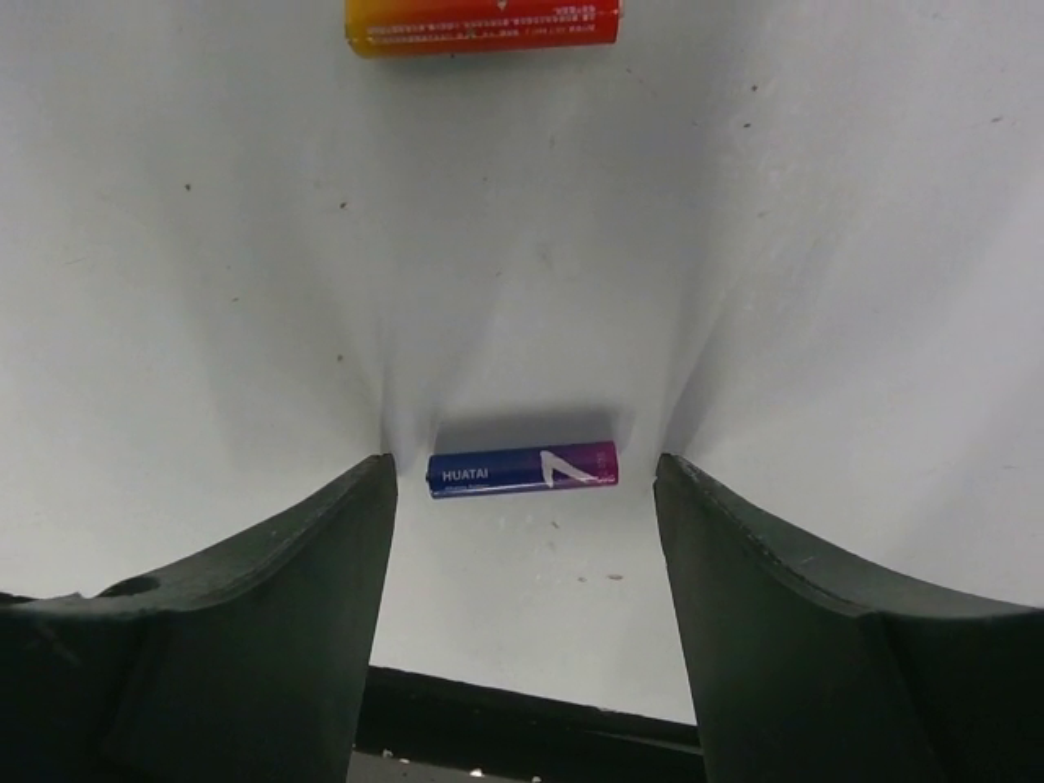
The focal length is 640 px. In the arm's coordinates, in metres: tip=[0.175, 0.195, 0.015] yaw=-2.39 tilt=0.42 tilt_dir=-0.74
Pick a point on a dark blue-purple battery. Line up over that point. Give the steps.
Dark blue-purple battery: at (545, 468)
Going straight down, the gripper lands at: (524, 467)
Gap right in the image ≈ 0.004 m
Gap up in the image ≈ 0.003 m
Image right, in the arm's axes = (cos(yaw), sin(yaw)) = (cos(-2.39), sin(-2.39)) = (-0.731, -0.683)
Image up, in the arm's axes = (-sin(yaw), cos(yaw)) = (0.683, -0.731)
Move = gap right * image right + gap up * image up = 0.004 * (-0.731, -0.683) + 0.003 * (0.683, -0.731) = (-0.001, -0.005) m
New position = tip + move = (0.175, 0.195) + (-0.001, -0.005) = (0.174, 0.190) m
Distance to move = sqrt((-0.001)^2 + (-0.005)^2) = 0.005 m
Lined up already (within 0.02 m)? 0.005 < 0.02, so yes
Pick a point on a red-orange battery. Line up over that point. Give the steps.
Red-orange battery: at (385, 28)
Going straight down, the gripper lands at: (524, 467)
Gap right in the image ≈ -0.021 m
Gap up in the image ≈ 0.089 m
Image right, in the arm's axes = (cos(yaw), sin(yaw)) = (cos(-2.39), sin(-2.39)) = (-0.731, -0.683)
Image up, in the arm's axes = (-sin(yaw), cos(yaw)) = (0.683, -0.731)
Move = gap right * image right + gap up * image up = -0.021 * (-0.731, -0.683) + 0.089 * (0.683, -0.731) = (0.076, -0.051) m
New position = tip + move = (0.175, 0.195) + (0.076, -0.051) = (0.251, 0.144) m
Distance to move = sqrt(0.076^2 + (-0.051)^2) = 0.092 m
Lined up already (within 0.02 m)? 0.092 >= 0.02, so no
